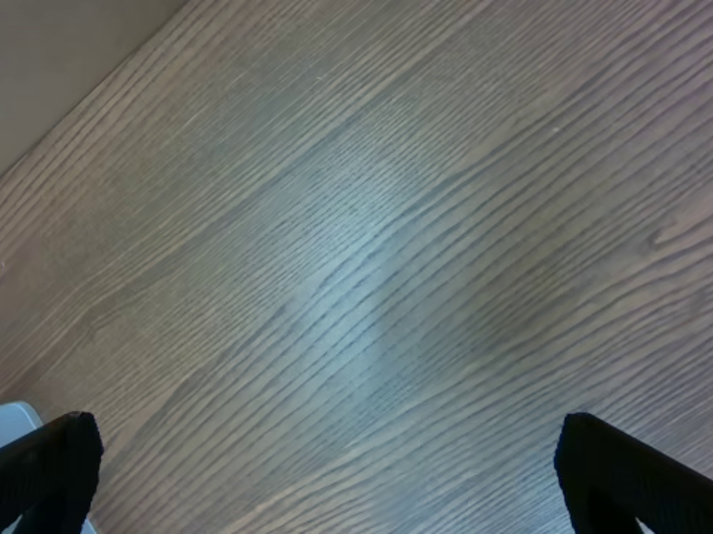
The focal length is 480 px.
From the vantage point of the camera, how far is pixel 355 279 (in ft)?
1.24

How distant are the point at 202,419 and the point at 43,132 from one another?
0.29m

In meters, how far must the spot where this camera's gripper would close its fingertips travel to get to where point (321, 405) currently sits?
0.30

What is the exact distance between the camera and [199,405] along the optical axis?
0.40 meters

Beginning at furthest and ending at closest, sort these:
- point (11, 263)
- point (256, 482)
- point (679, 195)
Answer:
point (11, 263) > point (256, 482) > point (679, 195)

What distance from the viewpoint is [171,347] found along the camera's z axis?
0.40 metres

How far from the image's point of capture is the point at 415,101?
0.37 metres

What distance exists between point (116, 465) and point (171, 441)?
0.06 m

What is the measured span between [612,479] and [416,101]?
332 millimetres

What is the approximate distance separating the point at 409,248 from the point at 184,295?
190mm

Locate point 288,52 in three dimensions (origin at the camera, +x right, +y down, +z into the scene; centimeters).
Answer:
(-5.5, -17.3, 38.3)

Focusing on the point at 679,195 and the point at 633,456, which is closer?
the point at 633,456

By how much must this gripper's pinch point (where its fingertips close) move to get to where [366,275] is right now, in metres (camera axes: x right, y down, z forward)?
(0.014, -0.028, 0.282)

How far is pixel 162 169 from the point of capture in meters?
0.40

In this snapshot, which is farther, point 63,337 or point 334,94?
point 63,337

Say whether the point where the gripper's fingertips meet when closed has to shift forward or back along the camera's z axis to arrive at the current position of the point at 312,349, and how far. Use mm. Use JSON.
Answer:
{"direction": "forward", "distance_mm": 289}

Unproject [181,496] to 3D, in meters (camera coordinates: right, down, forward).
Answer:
(-0.149, 0.196, 0.400)

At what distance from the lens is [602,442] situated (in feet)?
0.27

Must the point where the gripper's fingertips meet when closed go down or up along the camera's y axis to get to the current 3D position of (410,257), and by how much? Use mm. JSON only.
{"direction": "up", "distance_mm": 42}

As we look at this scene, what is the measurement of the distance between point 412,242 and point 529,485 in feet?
0.65

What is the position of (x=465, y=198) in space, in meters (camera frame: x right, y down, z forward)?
(0.081, -0.052, 0.367)

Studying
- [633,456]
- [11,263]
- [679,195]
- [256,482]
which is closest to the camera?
[633,456]

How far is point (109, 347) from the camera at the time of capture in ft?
1.34

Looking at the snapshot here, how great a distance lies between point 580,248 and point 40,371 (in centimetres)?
46.4

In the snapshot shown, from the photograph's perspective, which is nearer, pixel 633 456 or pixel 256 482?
pixel 633 456

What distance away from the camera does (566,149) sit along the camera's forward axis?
35.7 centimetres

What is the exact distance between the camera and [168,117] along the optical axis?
1.304 ft
